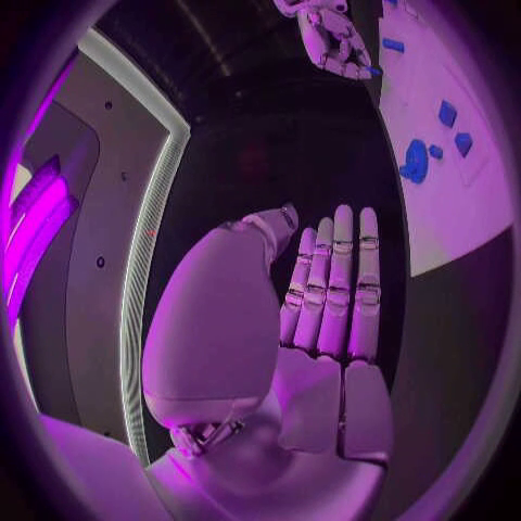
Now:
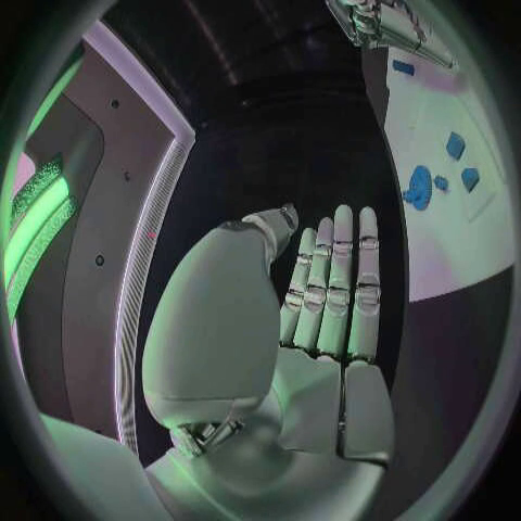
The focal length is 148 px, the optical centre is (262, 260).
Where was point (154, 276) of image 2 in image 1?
[155, 274]
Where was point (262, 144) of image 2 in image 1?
[258, 136]
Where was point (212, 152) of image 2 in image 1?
[208, 147]
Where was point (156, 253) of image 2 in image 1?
[156, 251]
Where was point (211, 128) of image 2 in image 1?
[205, 122]
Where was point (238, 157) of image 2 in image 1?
[234, 150]
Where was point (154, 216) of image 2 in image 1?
[152, 215]
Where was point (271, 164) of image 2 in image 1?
[268, 155]
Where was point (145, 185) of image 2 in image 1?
[142, 184]
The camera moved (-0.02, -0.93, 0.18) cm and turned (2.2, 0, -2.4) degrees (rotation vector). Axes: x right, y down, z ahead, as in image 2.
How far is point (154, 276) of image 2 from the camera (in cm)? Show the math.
Same point in image 1: (155, 274)
Lens distortion: too large to triangulate
Depth by eye ≈ 118.8 cm
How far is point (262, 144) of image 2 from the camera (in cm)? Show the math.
Same point in image 1: (258, 136)
Lens distortion: too large to triangulate
Depth by eye ≈ 99.9 cm
